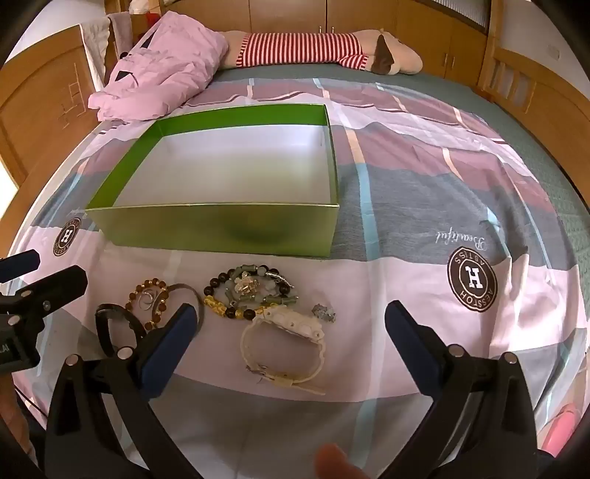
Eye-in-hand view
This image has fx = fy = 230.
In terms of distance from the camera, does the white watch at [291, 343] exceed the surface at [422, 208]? No
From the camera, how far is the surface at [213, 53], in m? ~0.565 m
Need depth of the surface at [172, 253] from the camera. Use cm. ~22.9 cm
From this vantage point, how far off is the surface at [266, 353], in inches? ~6.7 in
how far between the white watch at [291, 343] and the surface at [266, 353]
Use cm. ~2.3 cm
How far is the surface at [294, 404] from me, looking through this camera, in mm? ~144 mm
